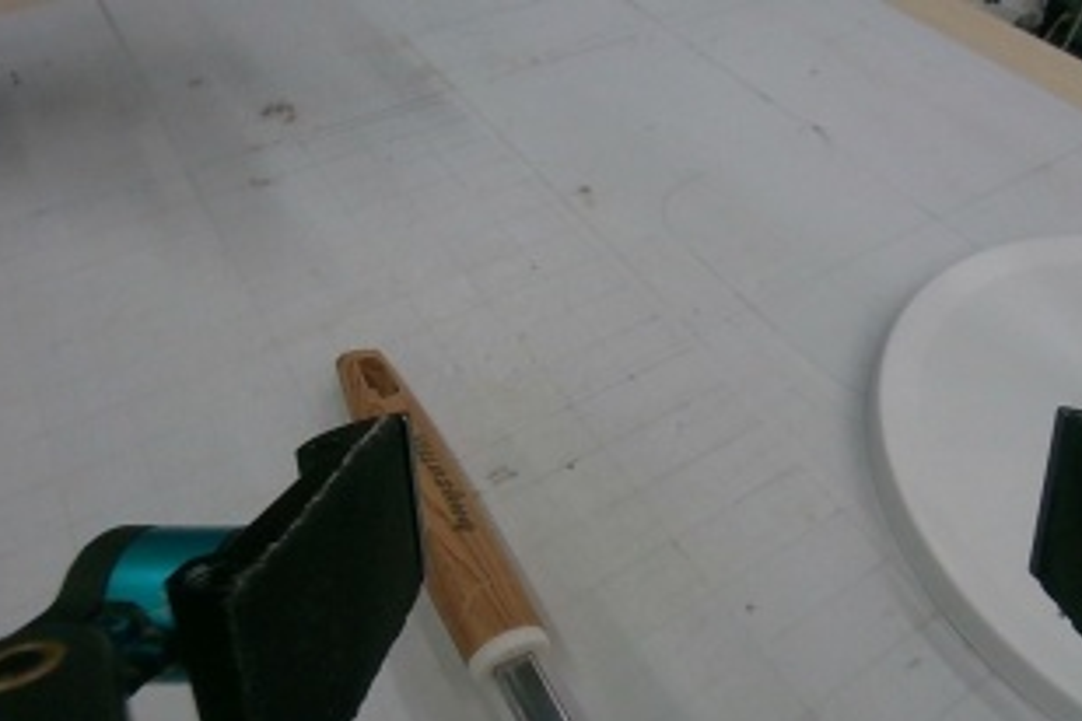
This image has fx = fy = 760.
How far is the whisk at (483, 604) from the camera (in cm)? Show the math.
Physical size ≈ 1.9 cm
Edge pixels: (447, 623), (519, 586)
Size in the image = √((519 − 447)² + (623 − 586)²) = 81 px
Depth = focal length × physical size / size in the image = 760 × 1.9 / 81 = 17.8 cm
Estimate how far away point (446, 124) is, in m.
0.353
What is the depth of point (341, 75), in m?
0.377
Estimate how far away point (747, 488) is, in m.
0.232
